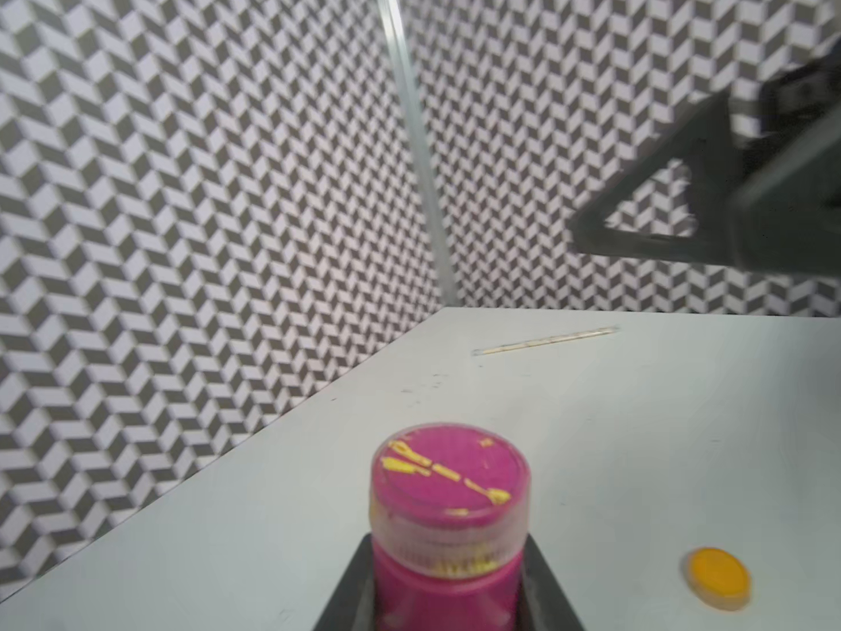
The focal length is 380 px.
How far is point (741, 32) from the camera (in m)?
0.471
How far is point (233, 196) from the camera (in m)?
0.525
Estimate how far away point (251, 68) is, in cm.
53.0
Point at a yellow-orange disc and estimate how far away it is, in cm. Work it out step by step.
Position in the image: (717, 577)
Endpoints: (699, 597), (736, 559)
Span in pixels = √((736 - 699)² + (597 - 559)²) = 53 px
Physical span ≈ 3.3 cm
Distance from the camera = focal length · physical span / span in pixels = 380 · 3.3 / 53 = 23.7 cm
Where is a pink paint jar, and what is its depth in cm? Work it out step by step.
Position in the image: (449, 474)
Endpoints: (372, 533), (527, 533)
Span in pixels = 527 - 372 = 155 px
Physical span ≈ 3.0 cm
Distance from the camera = focal length · physical span / span in pixels = 380 · 3.0 / 155 = 7.4 cm
